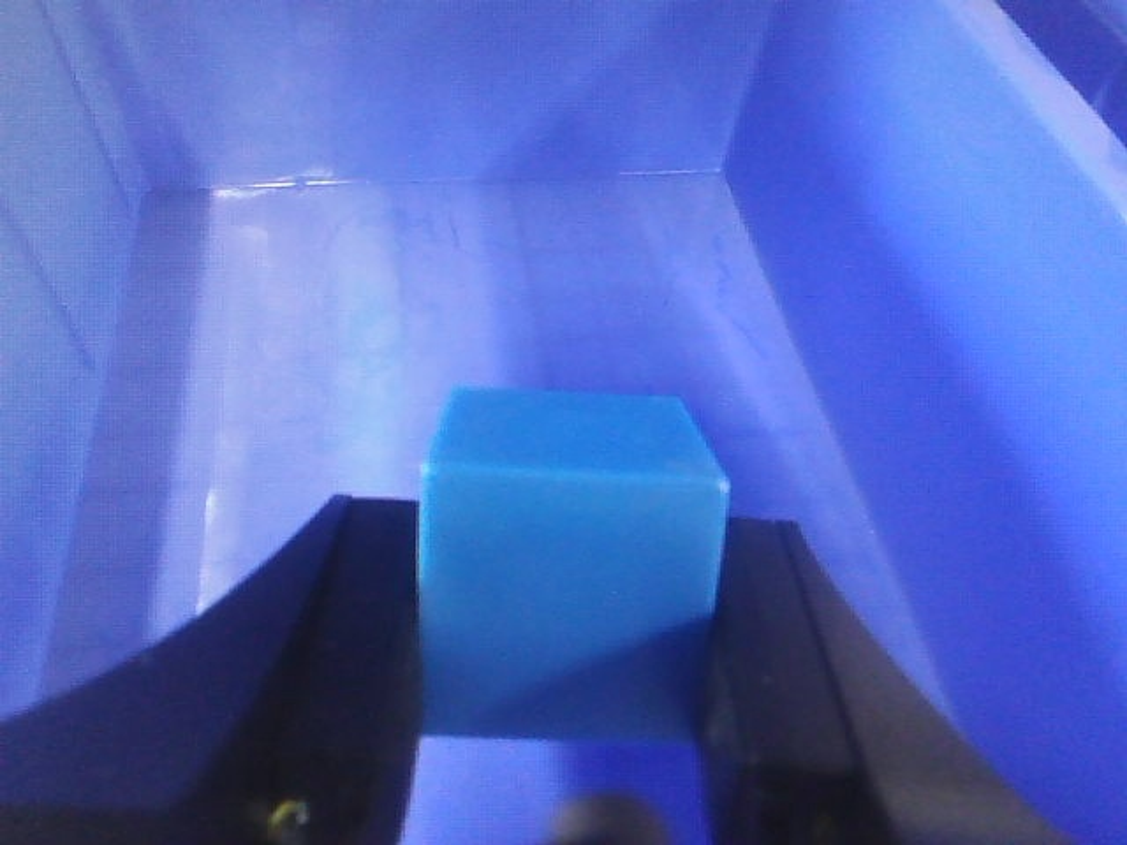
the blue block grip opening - 3 cm
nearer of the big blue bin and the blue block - the blue block
